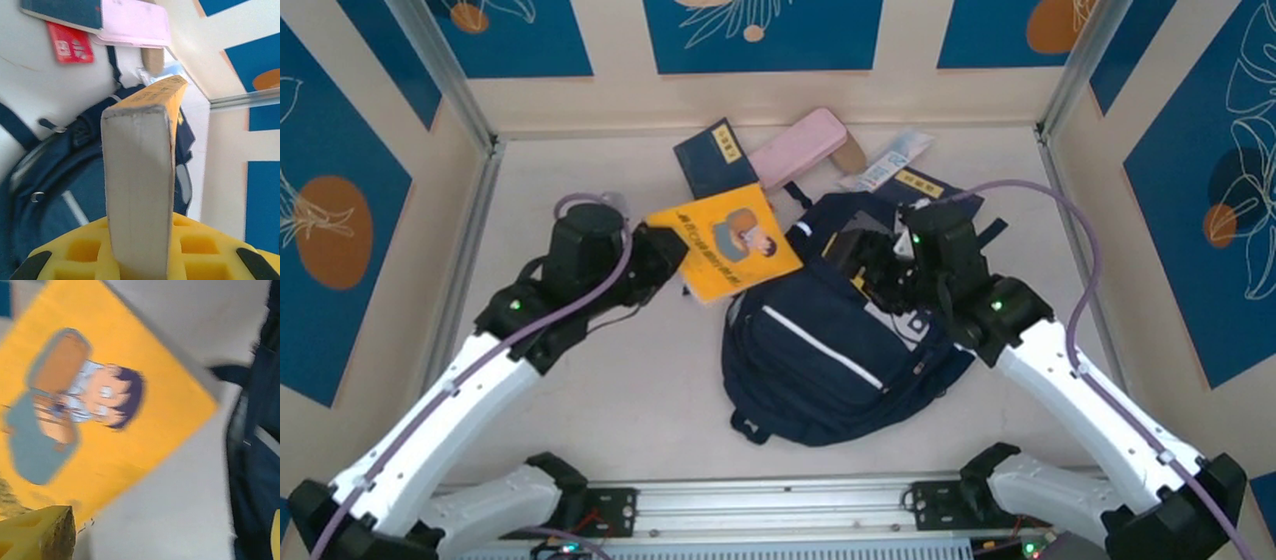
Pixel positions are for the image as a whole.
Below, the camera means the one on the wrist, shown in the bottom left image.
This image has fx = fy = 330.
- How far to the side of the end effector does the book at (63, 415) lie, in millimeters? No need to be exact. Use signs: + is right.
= -70
